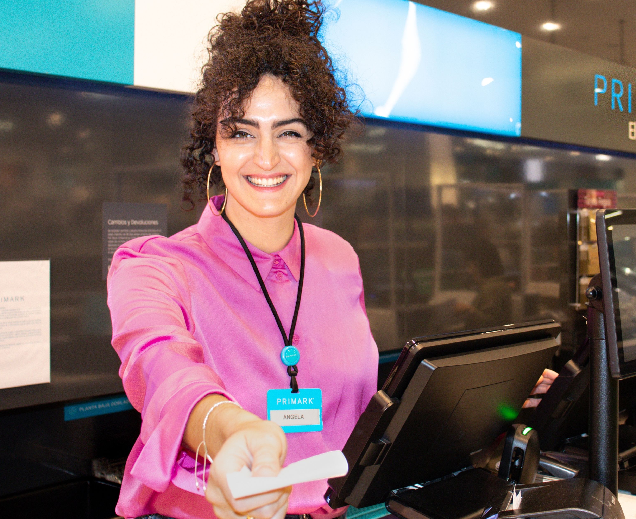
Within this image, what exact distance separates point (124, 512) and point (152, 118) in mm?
1774

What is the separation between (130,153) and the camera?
8.47ft

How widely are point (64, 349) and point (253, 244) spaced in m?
1.26

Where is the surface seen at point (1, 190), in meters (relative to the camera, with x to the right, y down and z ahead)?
(-1.16, -0.25, 2.27)

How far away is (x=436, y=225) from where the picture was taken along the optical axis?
3.84 meters

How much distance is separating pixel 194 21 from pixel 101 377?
59.6 inches

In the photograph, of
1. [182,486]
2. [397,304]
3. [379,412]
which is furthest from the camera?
[397,304]

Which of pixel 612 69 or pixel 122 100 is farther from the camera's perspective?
pixel 612 69

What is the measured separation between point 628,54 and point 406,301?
12.4ft

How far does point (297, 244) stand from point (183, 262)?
0.36m

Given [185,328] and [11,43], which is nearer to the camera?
[185,328]

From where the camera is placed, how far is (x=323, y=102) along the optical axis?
5.04 ft

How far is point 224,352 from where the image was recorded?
4.41ft

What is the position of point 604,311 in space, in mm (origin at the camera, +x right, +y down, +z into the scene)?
(576, 105, 1226)

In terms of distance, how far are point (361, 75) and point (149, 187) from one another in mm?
1270

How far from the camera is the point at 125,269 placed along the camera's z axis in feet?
4.06

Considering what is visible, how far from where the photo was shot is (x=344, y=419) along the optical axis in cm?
149

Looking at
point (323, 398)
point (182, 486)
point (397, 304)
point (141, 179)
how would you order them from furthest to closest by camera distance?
point (397, 304) → point (141, 179) → point (323, 398) → point (182, 486)

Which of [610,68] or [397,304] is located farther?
[610,68]

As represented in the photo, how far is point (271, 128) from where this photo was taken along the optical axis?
148 centimetres

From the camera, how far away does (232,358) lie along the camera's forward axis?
1.35 m

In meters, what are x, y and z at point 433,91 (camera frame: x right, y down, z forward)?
(0.67, -0.98, 3.56)

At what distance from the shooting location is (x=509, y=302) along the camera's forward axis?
437 centimetres
